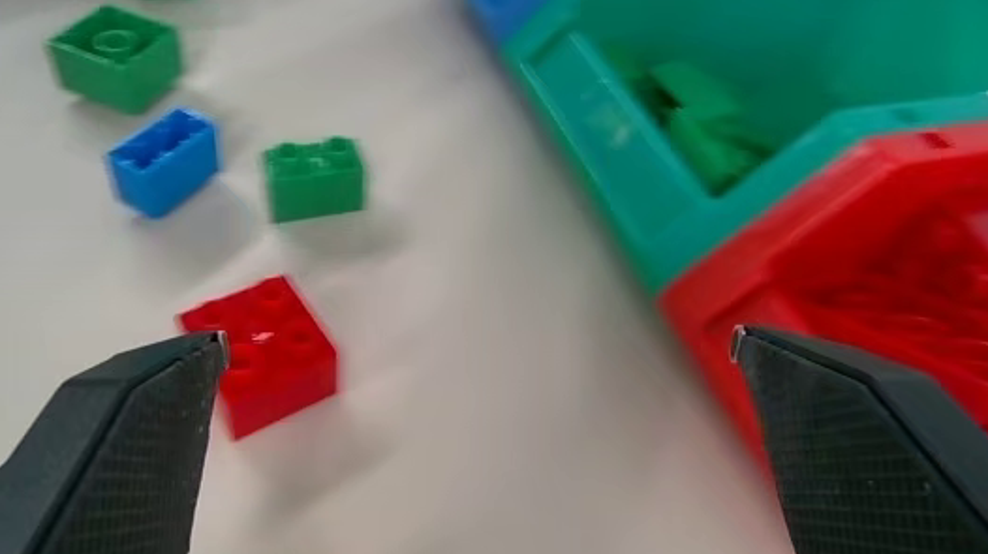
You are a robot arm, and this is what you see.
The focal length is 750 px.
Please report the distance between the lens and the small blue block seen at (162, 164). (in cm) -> 23.2
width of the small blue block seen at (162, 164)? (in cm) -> 2.5
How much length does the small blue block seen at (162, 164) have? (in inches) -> 1.5
